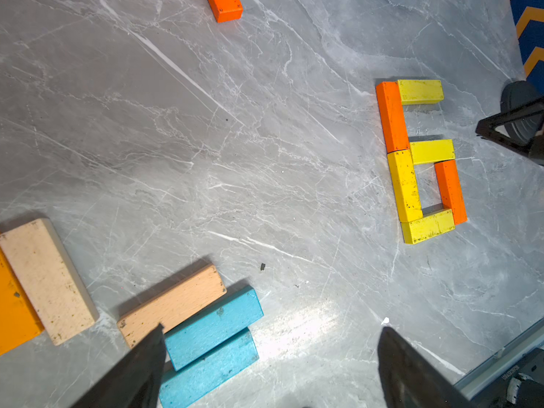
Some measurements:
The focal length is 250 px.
**what move, relative to the hand itself, reaches the orange block at 387,89
(in mm) No need to be exact. Format: JSON Use signs: + is right and up and forward.**
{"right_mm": 155, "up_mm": 65, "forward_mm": 301}

**To get my fingers lined up with the yellow plank at 402,171, which way and how far do I move sideways, in mm? No need to be exact. Format: JSON Positive means right.**
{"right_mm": 174}

**Q: in the end effector's frame, how should the end effector translate to align with the yellow block at 419,90, in mm? No need to be exact. Format: JSON Positive means right and up.**
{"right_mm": 211, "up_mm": 62}

**The yellow block at 419,90: still ahead of the fingertips after they advance 160 mm in the direction they face? Format: JSON**
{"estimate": true}

**From the fingertips, how far forward (along the gripper axis) is the yellow plank at 402,171, in mm? No need to be exact. Format: JSON**
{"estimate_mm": 251}

